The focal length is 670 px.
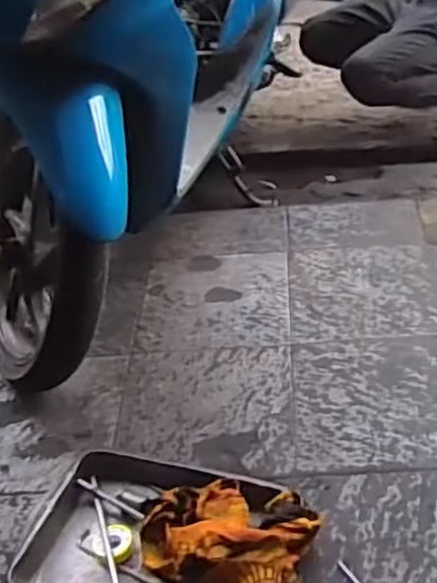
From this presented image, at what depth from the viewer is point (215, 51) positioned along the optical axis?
151.8cm

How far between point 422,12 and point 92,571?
1423 mm

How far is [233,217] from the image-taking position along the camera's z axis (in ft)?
5.204

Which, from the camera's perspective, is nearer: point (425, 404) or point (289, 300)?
point (425, 404)

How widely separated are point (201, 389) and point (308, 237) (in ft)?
1.557

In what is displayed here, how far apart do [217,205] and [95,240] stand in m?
0.670

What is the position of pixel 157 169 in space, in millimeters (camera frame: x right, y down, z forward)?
(-103, -211, 1221)

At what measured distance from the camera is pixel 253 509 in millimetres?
908

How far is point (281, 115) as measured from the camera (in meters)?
1.995

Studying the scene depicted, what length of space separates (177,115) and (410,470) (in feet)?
2.329

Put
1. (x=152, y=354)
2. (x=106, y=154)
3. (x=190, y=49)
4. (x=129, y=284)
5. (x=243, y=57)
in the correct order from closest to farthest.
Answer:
(x=106, y=154), (x=190, y=49), (x=152, y=354), (x=129, y=284), (x=243, y=57)

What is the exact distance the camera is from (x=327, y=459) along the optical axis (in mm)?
1018

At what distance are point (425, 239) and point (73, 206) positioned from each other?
77.0 cm

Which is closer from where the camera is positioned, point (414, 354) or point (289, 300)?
point (414, 354)

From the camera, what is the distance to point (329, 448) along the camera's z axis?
103.2cm

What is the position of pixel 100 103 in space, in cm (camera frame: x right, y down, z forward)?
(-16.5, -26.5, 101.5)

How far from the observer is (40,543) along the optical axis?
95.1 cm

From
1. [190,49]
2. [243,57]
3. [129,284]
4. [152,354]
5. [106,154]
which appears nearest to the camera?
[106,154]

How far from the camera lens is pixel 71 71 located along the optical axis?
0.982 meters

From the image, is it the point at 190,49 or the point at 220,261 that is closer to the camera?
the point at 190,49

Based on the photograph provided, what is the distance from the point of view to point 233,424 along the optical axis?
3.587 feet

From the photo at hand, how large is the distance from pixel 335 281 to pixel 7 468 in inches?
27.00

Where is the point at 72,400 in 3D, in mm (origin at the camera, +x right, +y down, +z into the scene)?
(-248, 190, 1179)
